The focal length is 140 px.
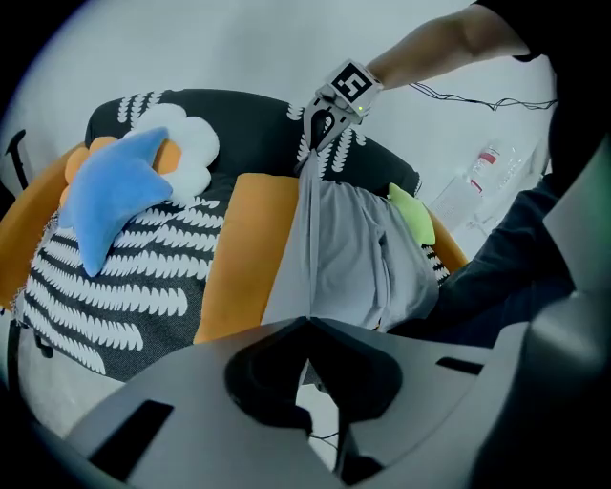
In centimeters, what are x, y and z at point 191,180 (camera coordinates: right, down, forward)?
(-29.9, -17.5, 30.2)

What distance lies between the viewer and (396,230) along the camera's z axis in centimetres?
28.3

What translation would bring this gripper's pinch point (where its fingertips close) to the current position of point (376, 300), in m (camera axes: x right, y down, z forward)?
(0.093, 0.023, 0.075)

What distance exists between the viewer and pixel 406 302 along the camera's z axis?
0.653ft

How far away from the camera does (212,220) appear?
0.951 ft

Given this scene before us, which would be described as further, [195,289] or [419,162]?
[419,162]

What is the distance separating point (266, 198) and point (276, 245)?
120 mm

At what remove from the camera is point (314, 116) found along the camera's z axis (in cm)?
23.8

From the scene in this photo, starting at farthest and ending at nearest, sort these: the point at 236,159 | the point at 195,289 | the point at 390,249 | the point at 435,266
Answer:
the point at 435,266 → the point at 236,159 → the point at 390,249 → the point at 195,289

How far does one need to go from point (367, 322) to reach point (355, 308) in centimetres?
3.2

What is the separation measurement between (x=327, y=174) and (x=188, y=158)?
45.6 centimetres

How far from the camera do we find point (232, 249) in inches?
7.90

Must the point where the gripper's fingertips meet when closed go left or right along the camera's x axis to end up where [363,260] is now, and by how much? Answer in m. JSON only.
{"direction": "right", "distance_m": 0.079}

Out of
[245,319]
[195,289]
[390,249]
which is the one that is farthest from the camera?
[390,249]

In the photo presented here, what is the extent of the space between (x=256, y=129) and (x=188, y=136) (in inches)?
7.75

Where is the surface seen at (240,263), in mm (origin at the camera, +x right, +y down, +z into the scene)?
(-91, 24, 192)

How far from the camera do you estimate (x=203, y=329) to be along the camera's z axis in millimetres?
143

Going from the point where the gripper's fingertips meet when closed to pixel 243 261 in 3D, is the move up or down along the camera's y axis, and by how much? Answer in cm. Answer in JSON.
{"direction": "up", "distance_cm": 3.2}

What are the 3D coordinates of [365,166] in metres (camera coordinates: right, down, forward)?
(0.246, -0.327, 0.522)

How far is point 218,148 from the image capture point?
0.338 meters

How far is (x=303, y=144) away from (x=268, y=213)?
33.2cm

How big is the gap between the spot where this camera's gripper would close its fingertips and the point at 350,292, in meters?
0.085

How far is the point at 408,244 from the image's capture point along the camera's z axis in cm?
27.1

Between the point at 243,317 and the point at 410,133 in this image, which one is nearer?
the point at 243,317

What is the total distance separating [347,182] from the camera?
555mm

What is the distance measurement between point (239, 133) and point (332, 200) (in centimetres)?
36.6

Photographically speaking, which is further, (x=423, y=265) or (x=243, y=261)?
(x=423, y=265)
